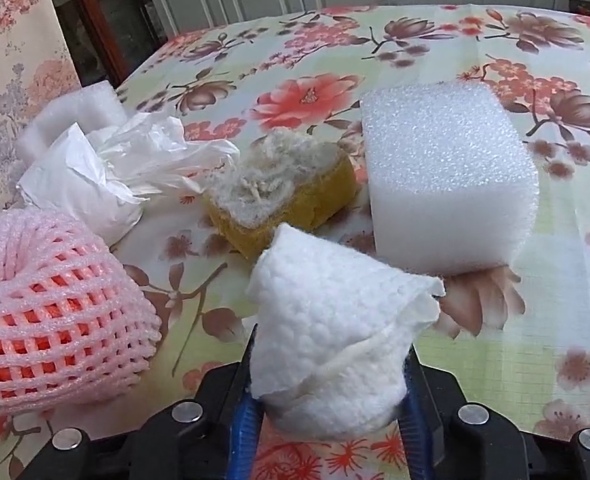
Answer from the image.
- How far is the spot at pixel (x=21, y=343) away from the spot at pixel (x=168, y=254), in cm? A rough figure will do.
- Approx. 11 cm
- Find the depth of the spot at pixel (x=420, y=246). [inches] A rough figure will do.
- Approx. 6 in
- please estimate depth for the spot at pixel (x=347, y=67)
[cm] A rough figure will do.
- Approx. 29 cm
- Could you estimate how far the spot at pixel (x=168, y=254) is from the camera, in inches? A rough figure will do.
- Approx. 8 in
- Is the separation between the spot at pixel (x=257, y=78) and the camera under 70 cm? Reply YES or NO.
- YES
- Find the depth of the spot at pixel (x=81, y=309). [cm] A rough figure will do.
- Approx. 12 cm
